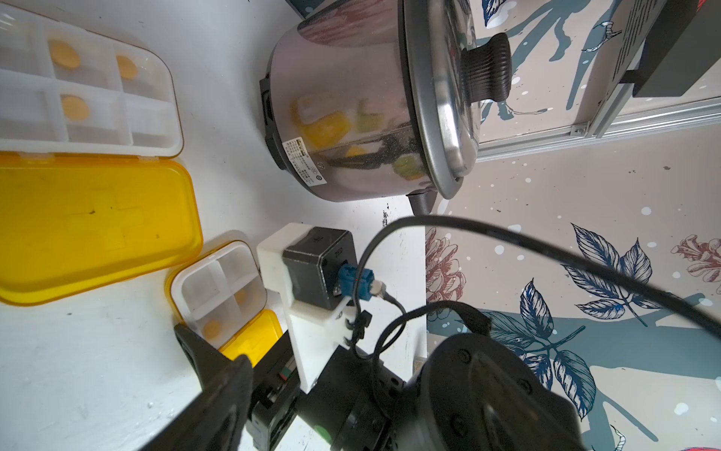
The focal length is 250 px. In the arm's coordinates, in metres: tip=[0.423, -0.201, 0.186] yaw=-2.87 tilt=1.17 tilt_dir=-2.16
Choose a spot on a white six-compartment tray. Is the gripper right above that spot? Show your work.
White six-compartment tray: pixel (131, 124)
Where the gripper would land: (148, 321)
Offset right in the image ≈ -0.032 m
Offset up in the image ≈ 0.118 m
Image right, in the arm's axes = (cos(yaw), sin(yaw)) = (cos(-2.87), sin(-2.87)) = (-0.963, -0.268)
Image up, in the arm's axes = (-sin(yaw), cos(yaw)) = (0.268, -0.963)
Move = offset right · image right + offset up · image up = -0.032 · (-0.963, -0.268) + 0.118 · (0.268, -0.963) = (0.062, -0.105) m
Goal = tip + move = (0.423, -0.201) + (0.062, -0.105) = (0.485, -0.306) m
Distance to move = √(0.062² + (-0.105)²) = 0.122 m
Lined up (within 0.02 m)? 0.122 ≥ 0.02, so no
